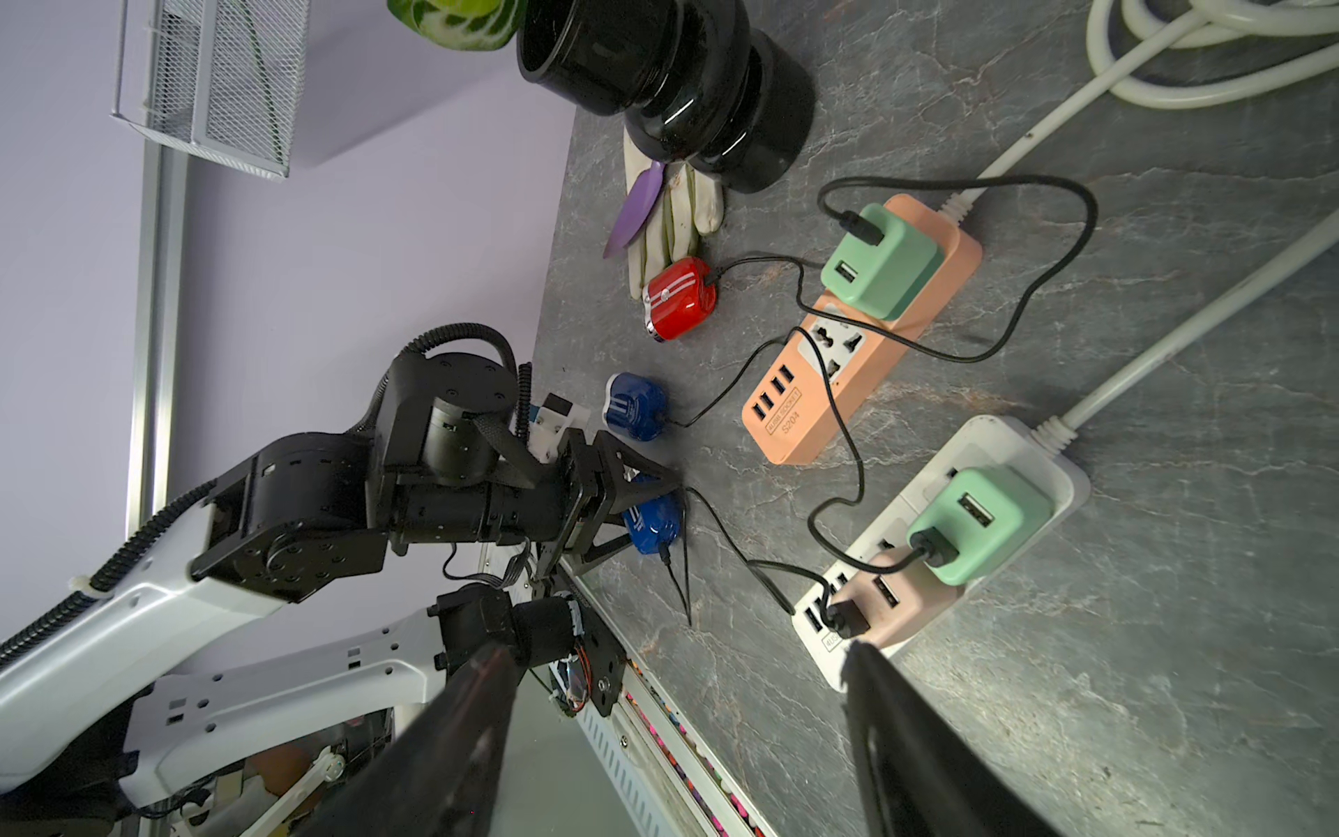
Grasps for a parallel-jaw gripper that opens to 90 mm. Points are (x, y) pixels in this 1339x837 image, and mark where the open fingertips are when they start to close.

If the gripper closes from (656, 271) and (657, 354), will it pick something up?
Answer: No

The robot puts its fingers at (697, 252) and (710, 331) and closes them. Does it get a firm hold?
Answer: Yes

